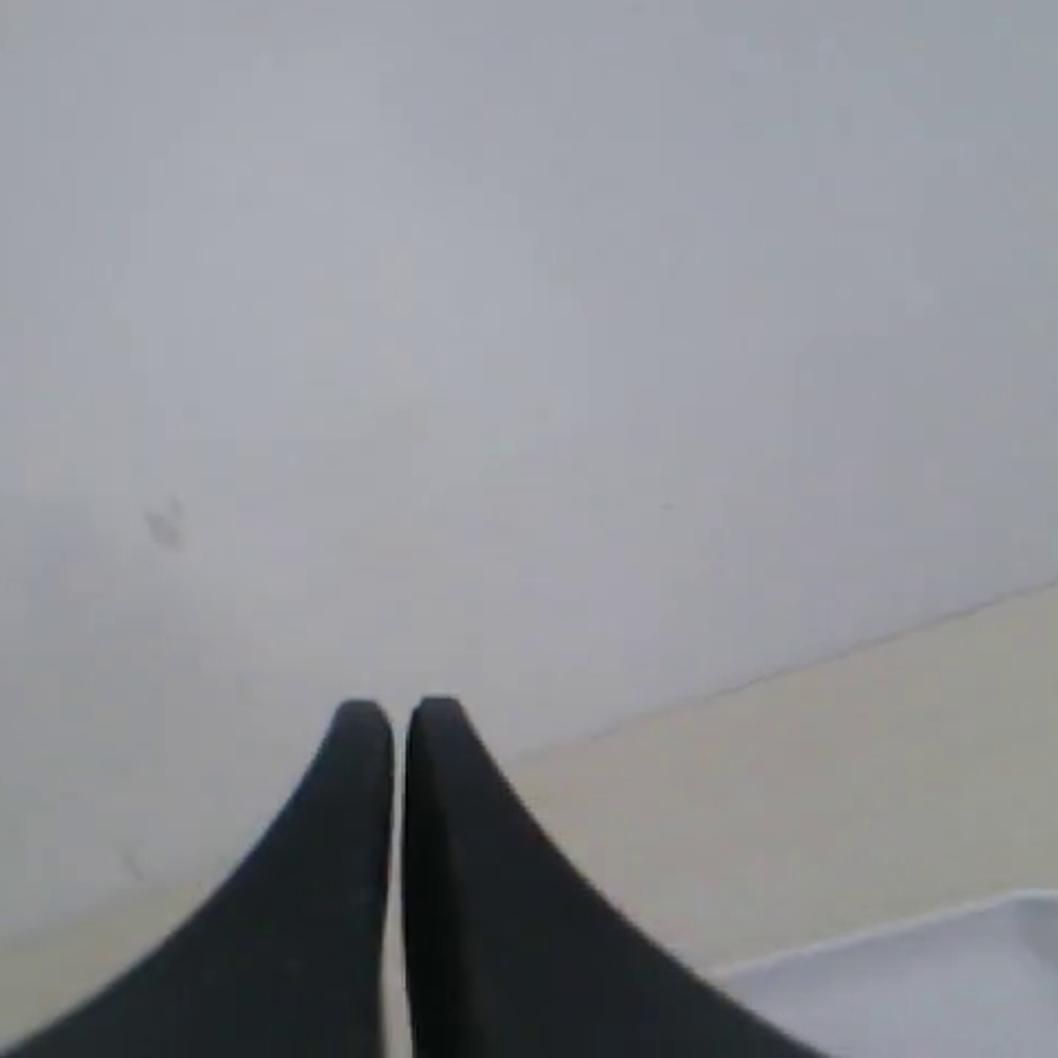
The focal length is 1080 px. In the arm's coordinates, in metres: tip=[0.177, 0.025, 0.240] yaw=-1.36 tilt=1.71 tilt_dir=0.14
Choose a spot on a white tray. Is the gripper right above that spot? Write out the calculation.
White tray: at (1012, 975)
Spot straight below the gripper: below the image
Error right in the image ≈ 0.115 m
Error up in the image ≈ 0.241 m
Image right, in the arm's axes = (cos(yaw), sin(yaw)) = (cos(-1.36), sin(-1.36)) = (0.209, -0.978)
Image up, in the arm's axes = (-sin(yaw), cos(yaw)) = (0.978, 0.209)
Move = error right × image right + error up × image up = 0.115 × (0.209, -0.978) + 0.241 × (0.978, 0.209) = (0.260, -0.062) m
New position = tip + move = (0.177, 0.025) + (0.260, -0.062) = (0.437, -0.037) m
Distance to move = √(0.260² + (-0.062)²) = 0.267 m
Lined up (within 0.02 m)? 0.267 ≥ 0.02, so no
